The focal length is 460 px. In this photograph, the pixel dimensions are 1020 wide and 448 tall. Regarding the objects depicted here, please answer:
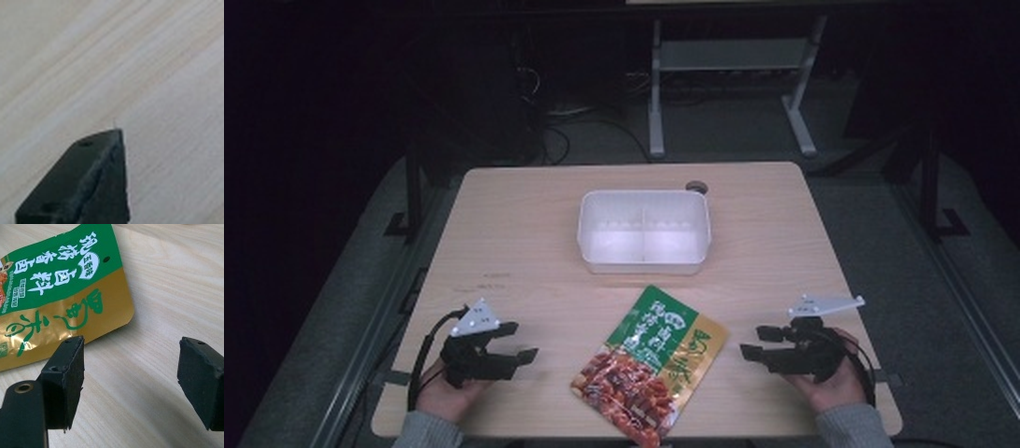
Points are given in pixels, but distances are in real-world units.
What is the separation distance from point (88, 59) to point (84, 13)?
2.2 cm

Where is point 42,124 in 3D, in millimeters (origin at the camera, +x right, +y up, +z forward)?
(-21, -4, 157)

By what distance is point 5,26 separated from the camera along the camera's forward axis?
182mm

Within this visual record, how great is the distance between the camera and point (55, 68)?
0.17 m

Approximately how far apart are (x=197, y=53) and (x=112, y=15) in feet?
0.12

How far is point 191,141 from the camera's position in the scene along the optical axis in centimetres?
14.6

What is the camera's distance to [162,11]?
0.18 metres

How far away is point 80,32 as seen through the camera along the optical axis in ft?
0.58

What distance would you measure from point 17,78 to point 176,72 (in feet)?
0.18

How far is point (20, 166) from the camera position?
0.15 meters

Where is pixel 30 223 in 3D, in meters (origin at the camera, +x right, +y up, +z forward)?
(-0.012, -0.016, 0.070)

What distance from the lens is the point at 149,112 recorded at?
0.15 metres

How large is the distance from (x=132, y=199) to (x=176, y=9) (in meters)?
0.08

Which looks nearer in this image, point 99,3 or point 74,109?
point 74,109

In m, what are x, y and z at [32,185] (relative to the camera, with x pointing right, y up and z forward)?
(-0.023, -0.022, 0.146)

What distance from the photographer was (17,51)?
0.574 feet

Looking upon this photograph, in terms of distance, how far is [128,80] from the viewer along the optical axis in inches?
6.37

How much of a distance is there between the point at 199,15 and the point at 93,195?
0.11 metres

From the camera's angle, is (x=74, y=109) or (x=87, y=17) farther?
(x=87, y=17)

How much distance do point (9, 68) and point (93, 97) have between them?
3.2 cm
